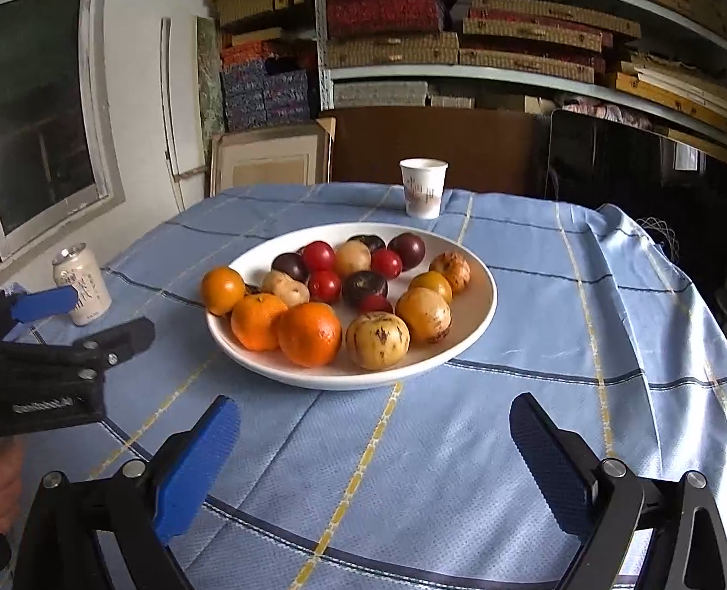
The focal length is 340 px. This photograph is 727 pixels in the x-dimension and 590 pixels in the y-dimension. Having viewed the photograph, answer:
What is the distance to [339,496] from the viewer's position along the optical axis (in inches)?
6.63

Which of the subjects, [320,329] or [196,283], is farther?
[196,283]

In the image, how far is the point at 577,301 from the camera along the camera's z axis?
310 millimetres

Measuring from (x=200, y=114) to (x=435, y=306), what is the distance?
1.714 m

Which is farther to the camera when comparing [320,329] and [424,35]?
[424,35]

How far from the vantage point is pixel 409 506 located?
161 millimetres

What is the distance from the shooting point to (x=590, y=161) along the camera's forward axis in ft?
3.094

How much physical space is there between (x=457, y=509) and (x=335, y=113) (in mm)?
1449

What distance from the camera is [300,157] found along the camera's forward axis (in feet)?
4.445

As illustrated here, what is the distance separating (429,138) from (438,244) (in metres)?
1.025

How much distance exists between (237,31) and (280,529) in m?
1.993

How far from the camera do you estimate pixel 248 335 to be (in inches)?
9.53

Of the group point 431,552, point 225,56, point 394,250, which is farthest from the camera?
point 225,56

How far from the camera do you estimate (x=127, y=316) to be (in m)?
0.333

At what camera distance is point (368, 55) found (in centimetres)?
111.1

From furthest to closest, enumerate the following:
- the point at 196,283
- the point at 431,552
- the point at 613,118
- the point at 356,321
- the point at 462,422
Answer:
1. the point at 613,118
2. the point at 196,283
3. the point at 356,321
4. the point at 462,422
5. the point at 431,552

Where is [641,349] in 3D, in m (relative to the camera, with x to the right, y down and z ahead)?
(0.262, 0.050, 0.238)

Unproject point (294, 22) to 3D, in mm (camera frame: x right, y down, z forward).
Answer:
(-362, -1375, 1268)

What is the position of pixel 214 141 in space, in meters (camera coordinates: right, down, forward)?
(-0.762, -0.780, 1.474)

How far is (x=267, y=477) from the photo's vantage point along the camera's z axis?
17.9 centimetres

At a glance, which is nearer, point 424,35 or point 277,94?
point 424,35

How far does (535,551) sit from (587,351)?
0.607 ft

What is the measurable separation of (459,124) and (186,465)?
4.411ft
